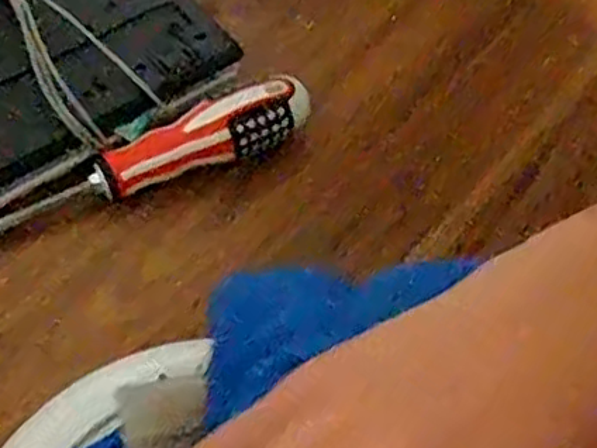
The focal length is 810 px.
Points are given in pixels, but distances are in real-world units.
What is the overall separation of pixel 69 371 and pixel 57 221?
3.12 inches

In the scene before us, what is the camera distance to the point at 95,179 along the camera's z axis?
0.396 metres

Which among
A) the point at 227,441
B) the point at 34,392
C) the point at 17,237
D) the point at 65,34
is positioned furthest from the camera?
the point at 65,34

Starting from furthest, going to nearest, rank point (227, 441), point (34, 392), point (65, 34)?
point (65, 34)
point (34, 392)
point (227, 441)

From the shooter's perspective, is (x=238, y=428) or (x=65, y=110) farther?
(x=65, y=110)

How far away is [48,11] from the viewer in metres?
0.433

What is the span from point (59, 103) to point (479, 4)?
26.3 cm

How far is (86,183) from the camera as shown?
1.297 ft

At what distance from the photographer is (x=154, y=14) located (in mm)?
439

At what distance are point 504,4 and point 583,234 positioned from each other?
0.863ft

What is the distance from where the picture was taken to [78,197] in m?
0.394

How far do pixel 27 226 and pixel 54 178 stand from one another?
2.7 cm

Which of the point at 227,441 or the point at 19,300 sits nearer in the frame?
the point at 227,441

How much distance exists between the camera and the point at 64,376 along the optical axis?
347 millimetres

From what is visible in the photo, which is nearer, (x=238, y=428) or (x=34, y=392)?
(x=238, y=428)

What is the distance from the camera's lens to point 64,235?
38.8 cm

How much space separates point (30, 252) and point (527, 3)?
1.011ft

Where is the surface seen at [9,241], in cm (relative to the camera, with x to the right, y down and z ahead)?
(-13.9, 0.8, 38.7)

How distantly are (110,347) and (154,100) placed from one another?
5.14 inches

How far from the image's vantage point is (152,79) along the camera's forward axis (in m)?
0.422

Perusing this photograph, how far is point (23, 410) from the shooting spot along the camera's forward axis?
1.102 ft

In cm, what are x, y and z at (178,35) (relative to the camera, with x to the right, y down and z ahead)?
(-6.5, -10.1, 43.6)

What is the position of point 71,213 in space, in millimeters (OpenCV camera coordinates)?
(-111, -5, 393)
